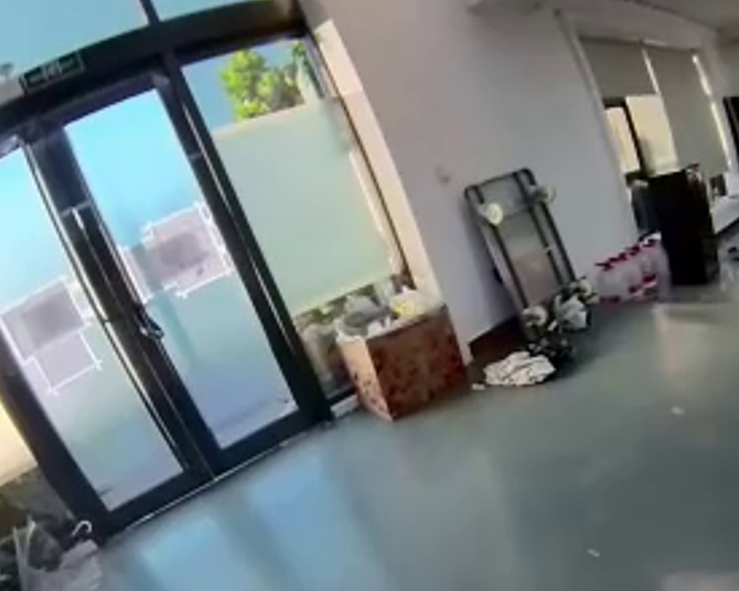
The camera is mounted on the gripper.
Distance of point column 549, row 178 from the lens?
3.08m
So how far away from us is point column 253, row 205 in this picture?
2.48m
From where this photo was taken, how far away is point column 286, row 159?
2.58m
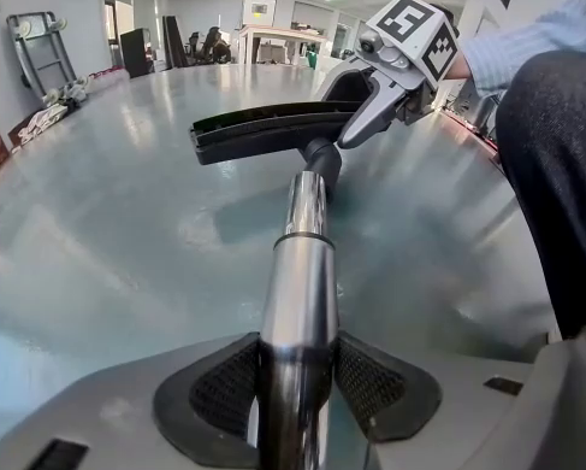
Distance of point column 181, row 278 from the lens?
0.14m
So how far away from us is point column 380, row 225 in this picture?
0.21m
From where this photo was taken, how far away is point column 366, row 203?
0.23m
